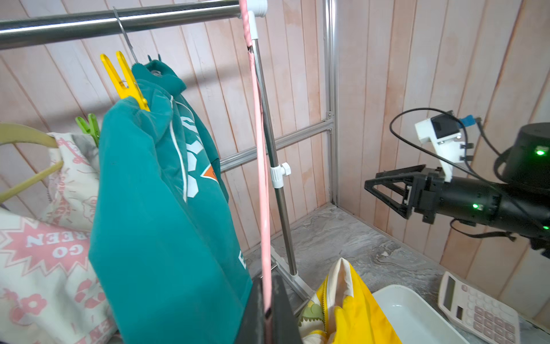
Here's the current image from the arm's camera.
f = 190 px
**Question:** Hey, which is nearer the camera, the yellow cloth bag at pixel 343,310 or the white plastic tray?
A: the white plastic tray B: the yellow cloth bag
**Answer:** B

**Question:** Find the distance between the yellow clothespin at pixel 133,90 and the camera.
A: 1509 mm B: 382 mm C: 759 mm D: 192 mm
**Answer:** D

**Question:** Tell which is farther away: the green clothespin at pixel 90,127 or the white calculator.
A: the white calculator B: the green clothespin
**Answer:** A

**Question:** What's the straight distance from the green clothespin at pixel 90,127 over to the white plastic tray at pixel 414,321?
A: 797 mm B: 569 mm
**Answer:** A

